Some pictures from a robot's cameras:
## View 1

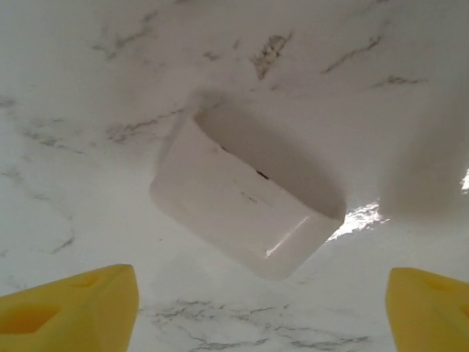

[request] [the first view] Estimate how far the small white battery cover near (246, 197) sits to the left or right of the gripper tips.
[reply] 0.5 centimetres left
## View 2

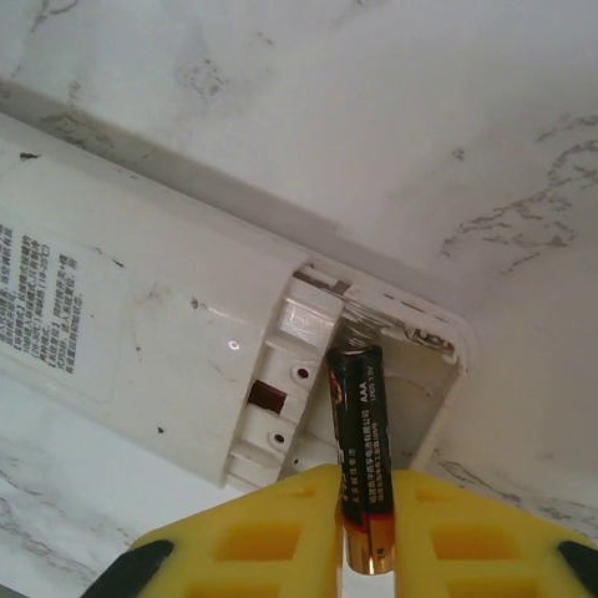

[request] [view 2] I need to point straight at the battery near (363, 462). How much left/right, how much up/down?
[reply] 0.1 centimetres left and 1.3 centimetres up
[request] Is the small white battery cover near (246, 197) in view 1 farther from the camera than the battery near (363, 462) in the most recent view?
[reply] yes
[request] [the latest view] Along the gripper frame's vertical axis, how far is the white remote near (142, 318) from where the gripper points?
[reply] 3.2 centimetres up
